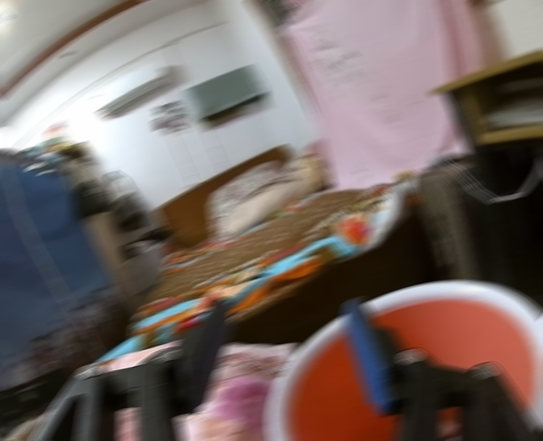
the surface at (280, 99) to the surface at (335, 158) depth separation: 58 centimetres
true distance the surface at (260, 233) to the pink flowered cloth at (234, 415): 150 centimetres
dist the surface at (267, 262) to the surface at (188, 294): 35 centimetres
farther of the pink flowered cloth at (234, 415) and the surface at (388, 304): the surface at (388, 304)
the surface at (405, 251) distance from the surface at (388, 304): 49 centimetres
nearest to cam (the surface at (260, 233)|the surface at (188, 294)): the surface at (188, 294)
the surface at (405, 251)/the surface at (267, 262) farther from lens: the surface at (267, 262)
